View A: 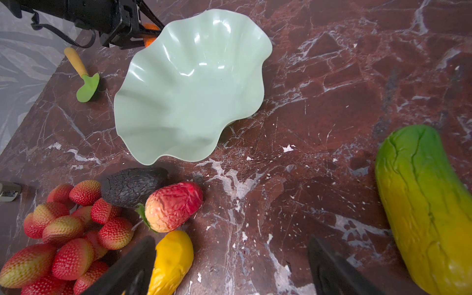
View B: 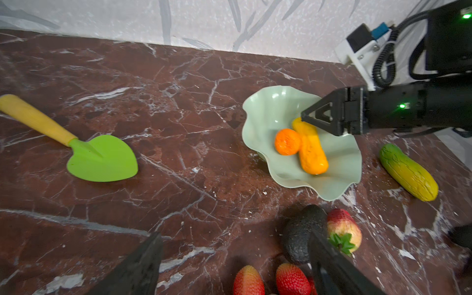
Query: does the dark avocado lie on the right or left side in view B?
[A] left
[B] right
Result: B
